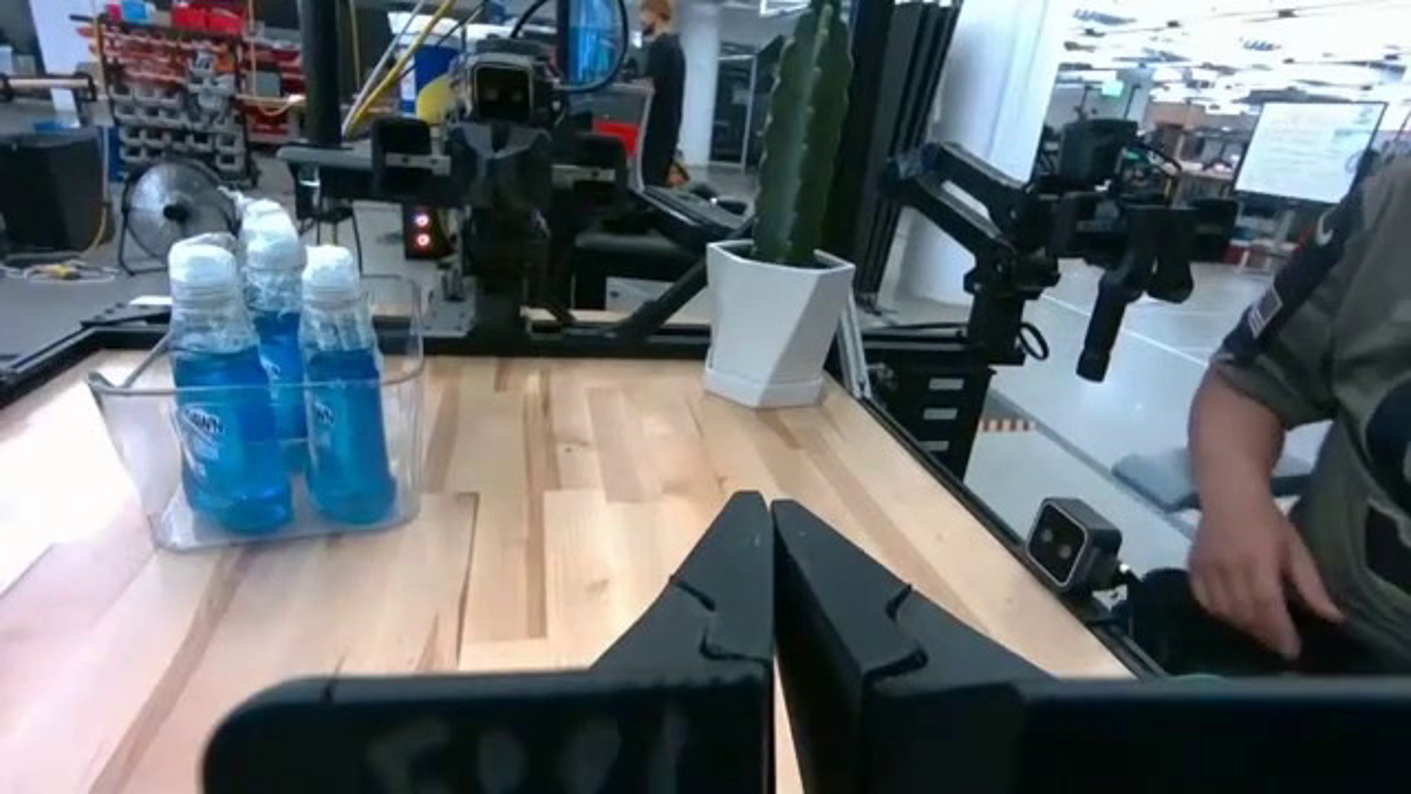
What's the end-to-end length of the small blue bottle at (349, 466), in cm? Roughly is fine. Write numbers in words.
Sixteen centimetres
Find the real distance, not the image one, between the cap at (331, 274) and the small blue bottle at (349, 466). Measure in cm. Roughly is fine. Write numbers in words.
Eleven centimetres
